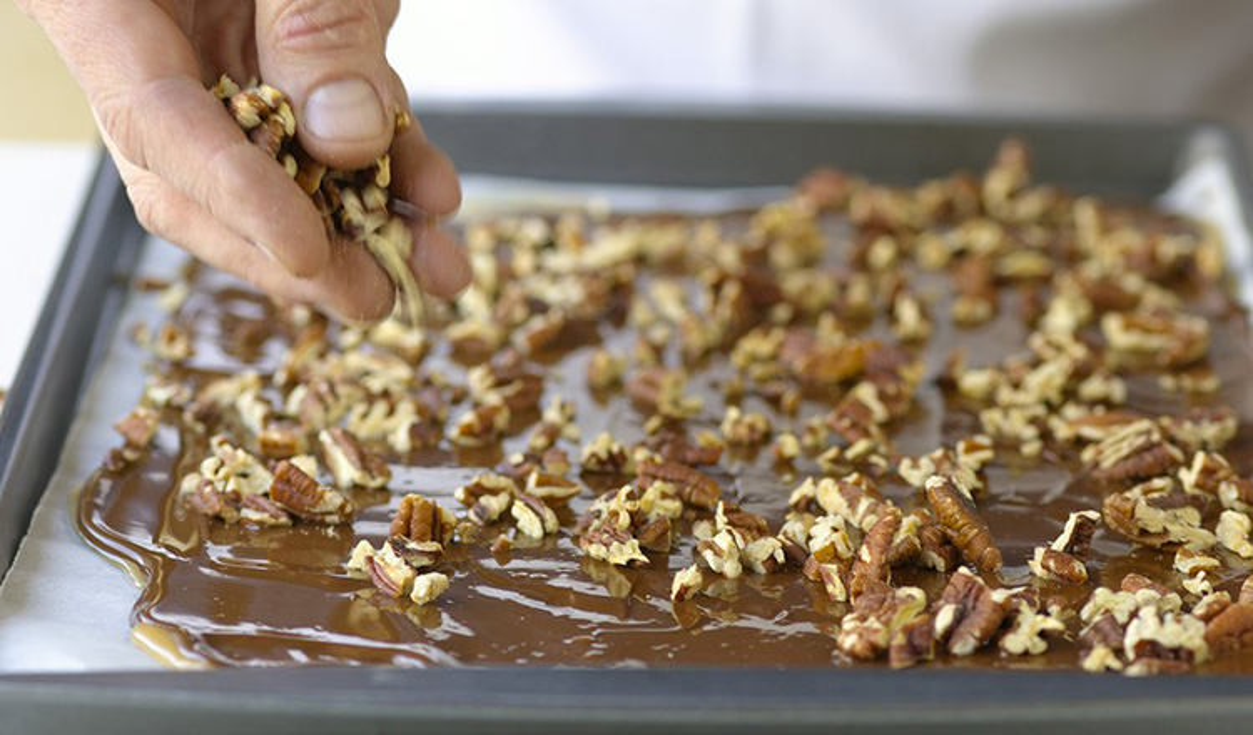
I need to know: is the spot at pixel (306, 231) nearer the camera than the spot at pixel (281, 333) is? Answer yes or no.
Yes.
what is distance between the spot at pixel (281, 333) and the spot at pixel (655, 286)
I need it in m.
Roughly 0.089 m.
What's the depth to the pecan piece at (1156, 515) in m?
The depth is 0.427 m.
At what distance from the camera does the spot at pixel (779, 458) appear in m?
About 0.458 m from the camera.
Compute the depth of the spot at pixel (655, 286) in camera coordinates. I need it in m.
The spot at pixel (655, 286) sits about 0.524 m away.
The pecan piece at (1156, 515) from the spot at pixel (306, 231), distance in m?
Roughly 0.171 m in a straight line.
